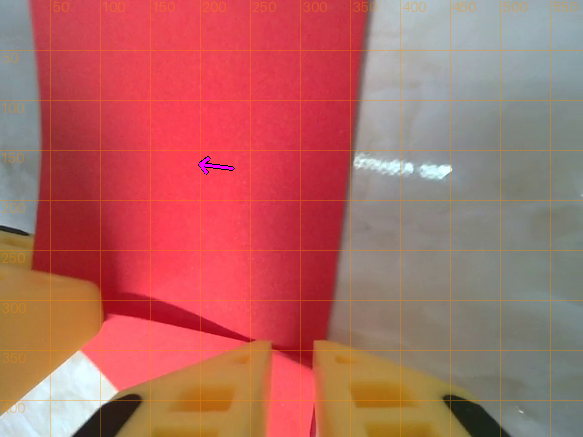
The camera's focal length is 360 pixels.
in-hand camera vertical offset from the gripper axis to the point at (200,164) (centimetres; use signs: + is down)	-4.2
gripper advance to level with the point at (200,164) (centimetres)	3.3
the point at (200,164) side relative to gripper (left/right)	left
